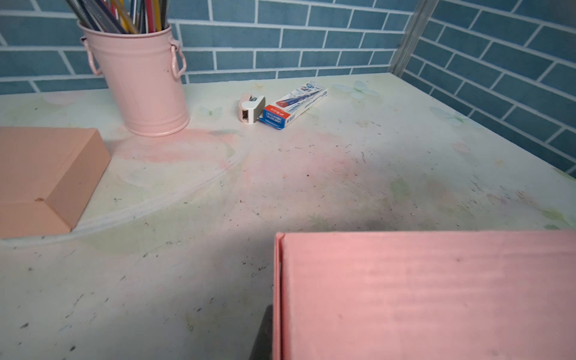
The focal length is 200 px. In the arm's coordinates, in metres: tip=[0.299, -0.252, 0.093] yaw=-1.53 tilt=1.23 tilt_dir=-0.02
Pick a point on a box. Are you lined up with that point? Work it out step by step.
Box: pixel (55, 161)
Spot straight below the gripper: (278, 314)
Error right in the image ~ -0.209 m
Error up in the image ~ 0.133 m
Image right, in the arm's axes = (cos(yaw), sin(yaw)) = (cos(-1.53), sin(-1.53)) = (0.041, -0.999)
Image up, in the arm's axes = (-sin(yaw), cos(yaw)) = (0.999, 0.041)
Move = error right * image right + error up * image up = -0.209 * (0.041, -0.999) + 0.133 * (0.999, 0.041) = (0.124, 0.214) m
Target = tip + move = (0.299, -0.252) + (0.124, 0.214) = (0.423, -0.038) m
Distance to move = sqrt(0.124**2 + 0.214**2) = 0.247 m
Lined up (within 0.02 m)? 0.247 >= 0.02, so no
